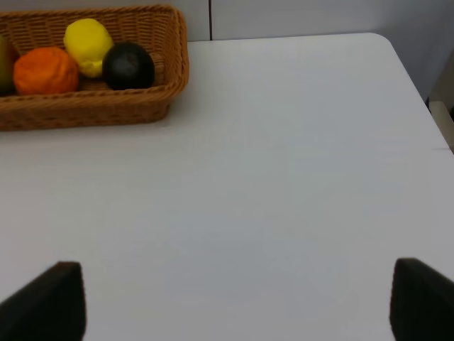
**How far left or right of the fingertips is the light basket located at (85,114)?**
About 16.7 centimetres left, I think.

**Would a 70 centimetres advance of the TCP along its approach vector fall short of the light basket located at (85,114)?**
No.

